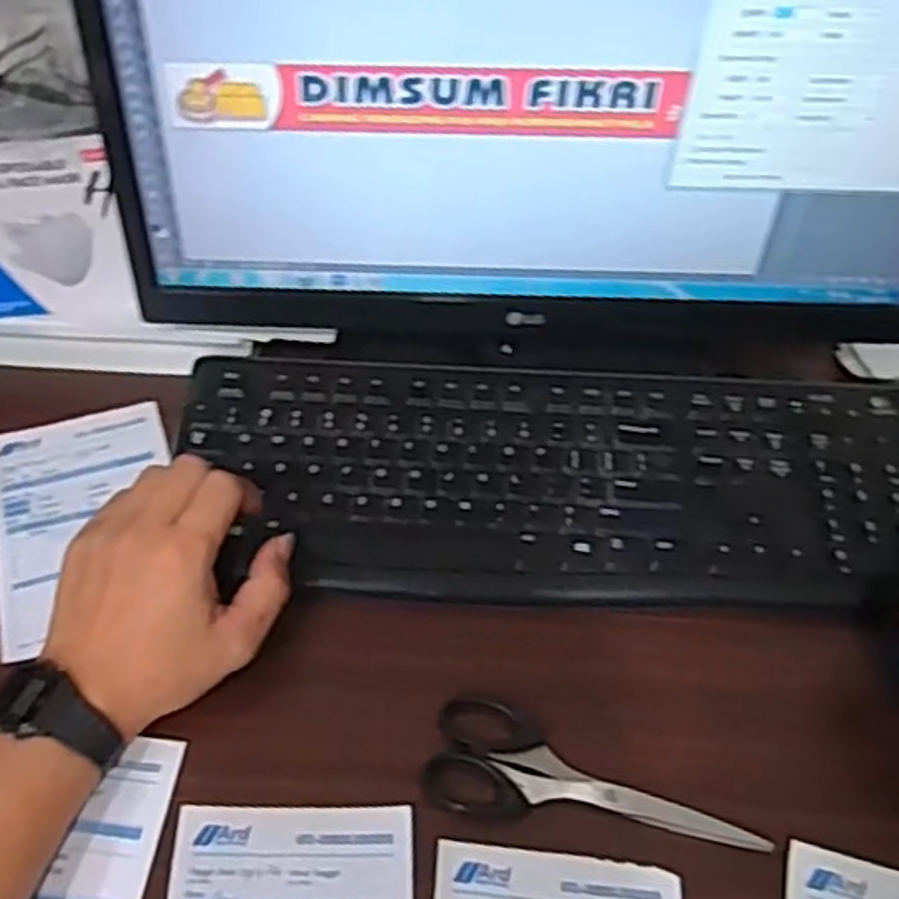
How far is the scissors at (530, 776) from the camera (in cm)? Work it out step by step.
Edge pixels: (421, 776), (775, 845)
Real span across the line of sight ≈ 16.7 cm
Apparent span = √((775 − 421)² + (845 − 776)²) = 361 px
Focal length ≈ 950 px
Depth = focal length × real span ÷ apparent span = 950 × 16.7 ÷ 361 = 43.9 cm
